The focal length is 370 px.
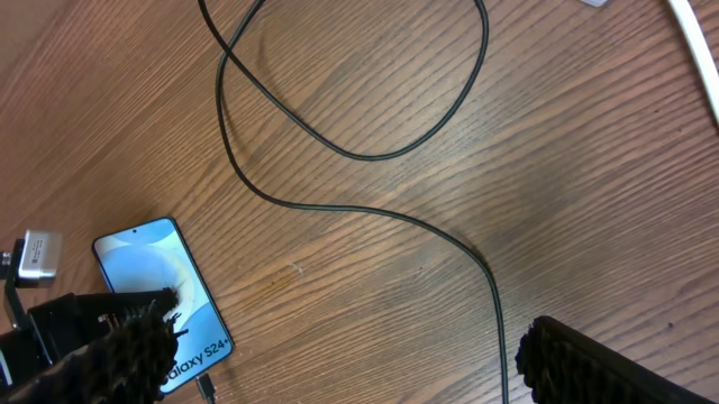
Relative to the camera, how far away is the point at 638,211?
10.38 inches

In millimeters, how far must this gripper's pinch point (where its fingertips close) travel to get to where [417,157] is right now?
230

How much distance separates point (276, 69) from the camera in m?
0.34

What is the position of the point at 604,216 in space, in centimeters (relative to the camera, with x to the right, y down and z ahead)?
(18.6, 1.2, 27.0)

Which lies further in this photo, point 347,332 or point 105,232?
point 105,232

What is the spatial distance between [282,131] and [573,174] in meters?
0.25

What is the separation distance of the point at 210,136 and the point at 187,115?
0.04 meters

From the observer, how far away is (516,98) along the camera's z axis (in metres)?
0.28

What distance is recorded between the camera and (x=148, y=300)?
329 millimetres

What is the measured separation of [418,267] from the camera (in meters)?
0.31

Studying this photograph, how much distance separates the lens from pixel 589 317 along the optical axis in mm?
278

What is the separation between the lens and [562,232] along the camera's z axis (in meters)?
0.28

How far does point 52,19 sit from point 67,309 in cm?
35.7

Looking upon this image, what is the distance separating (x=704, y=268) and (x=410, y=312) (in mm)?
214

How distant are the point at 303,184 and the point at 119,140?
231mm

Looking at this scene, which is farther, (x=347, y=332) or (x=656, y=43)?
(x=347, y=332)

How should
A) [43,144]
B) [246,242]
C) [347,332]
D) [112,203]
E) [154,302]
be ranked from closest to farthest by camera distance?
1. [154,302]
2. [347,332]
3. [246,242]
4. [112,203]
5. [43,144]

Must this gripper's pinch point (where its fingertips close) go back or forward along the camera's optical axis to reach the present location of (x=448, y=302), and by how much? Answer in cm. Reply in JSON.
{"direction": "forward", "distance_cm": 21.4}

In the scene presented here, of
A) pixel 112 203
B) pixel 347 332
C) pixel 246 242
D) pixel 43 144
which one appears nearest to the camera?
pixel 347 332

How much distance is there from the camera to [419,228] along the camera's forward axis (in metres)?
0.31

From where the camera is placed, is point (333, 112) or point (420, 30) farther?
point (333, 112)

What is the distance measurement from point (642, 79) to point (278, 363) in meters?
0.39

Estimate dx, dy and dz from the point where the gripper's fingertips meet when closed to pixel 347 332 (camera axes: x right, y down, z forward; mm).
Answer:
(-8, 88, 243)

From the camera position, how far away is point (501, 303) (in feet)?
0.97

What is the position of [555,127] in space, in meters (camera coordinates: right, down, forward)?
(0.152, -0.056, 0.275)

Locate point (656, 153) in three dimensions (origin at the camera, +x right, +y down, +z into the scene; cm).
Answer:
(21.5, -3.4, 25.8)

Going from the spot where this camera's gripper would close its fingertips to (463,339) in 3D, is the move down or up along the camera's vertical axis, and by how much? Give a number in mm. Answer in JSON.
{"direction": "down", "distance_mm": 83}
